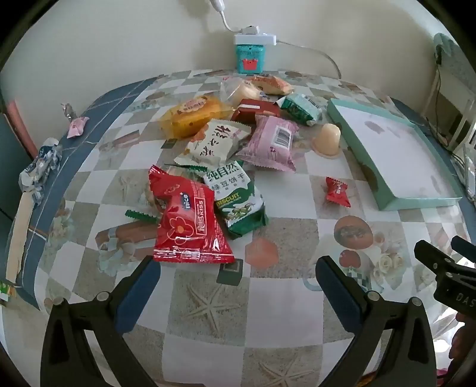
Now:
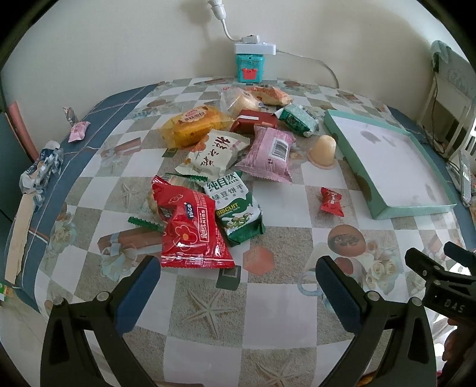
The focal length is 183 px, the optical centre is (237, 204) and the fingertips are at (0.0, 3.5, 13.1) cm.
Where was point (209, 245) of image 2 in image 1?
[207, 238]
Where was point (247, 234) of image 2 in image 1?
[249, 225]
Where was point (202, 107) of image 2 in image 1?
[201, 97]
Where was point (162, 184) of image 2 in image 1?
[159, 174]
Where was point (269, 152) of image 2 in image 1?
[271, 140]
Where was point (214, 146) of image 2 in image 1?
[214, 136]
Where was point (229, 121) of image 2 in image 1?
[229, 110]
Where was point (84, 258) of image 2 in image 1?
[82, 254]
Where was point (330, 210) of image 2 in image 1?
[336, 199]
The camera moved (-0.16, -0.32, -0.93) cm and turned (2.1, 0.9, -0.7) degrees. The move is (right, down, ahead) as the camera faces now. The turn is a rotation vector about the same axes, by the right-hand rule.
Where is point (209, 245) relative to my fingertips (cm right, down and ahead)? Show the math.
Same point in image 1: (207, 238)
Lens distortion: small
With the camera's turn undone = (207, 238) rotated by (-2.1, -0.9, 0.7) degrees = (203, 245)
Parallax in x = 203 - 209 = -6 px, too small to triangulate
Estimated depth ≈ 14.0 cm
Right of the camera = (x - centre x) * depth / focal length = (209 - 237) * 14.0 / 183 = -2.1 cm
Down from the camera = (y - centre y) * depth / focal length = (245 - 204) * 14.0 / 183 = 3.1 cm
Offset = (right, down, depth) - fingertips = (-2.1, 3.1, 14.0) - (0.0, 3.5, 13.1) = (-2.1, -0.4, 0.9) cm
Between the fingers? maybe
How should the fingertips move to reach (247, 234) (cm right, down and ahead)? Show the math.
Same point in image 1: (249, 225)
Lens distortion: small
With the camera's turn undone = (249, 225) rotated by (-2.1, -0.9, 0.7) degrees = (246, 232)
Parallax in y = 232 - 234 = -2 px, too small to triangulate
Estimated depth ≈ 17.4 cm
Right of the camera = (x - centre x) * depth / focal length = (247 - 237) * 17.4 / 183 = 1.0 cm
Down from the camera = (y - centre y) * depth / focal length = (234 - 204) * 17.4 / 183 = 2.9 cm
Offset = (right, down, depth) - fingertips = (1.0, 2.9, 17.4) - (0.0, 3.5, 13.1) = (1.0, -0.6, 4.3) cm
Between the fingers? no
